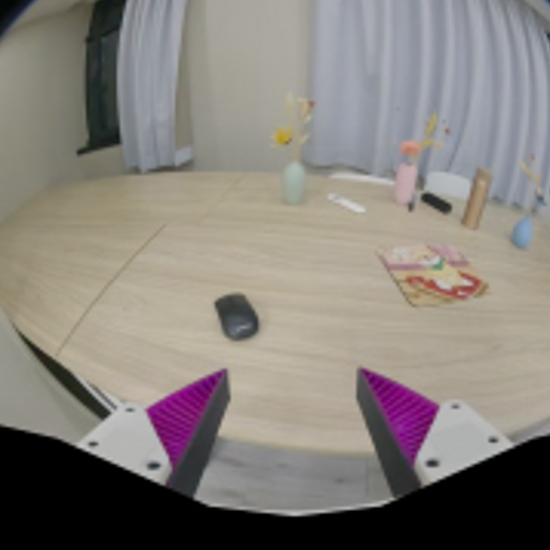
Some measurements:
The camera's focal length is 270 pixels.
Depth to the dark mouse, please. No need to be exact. Depth: 406mm.
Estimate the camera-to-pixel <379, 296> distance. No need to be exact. Somewhere near 488mm.
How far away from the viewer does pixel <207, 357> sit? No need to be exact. Pixel <207, 357> sits about 387mm away.
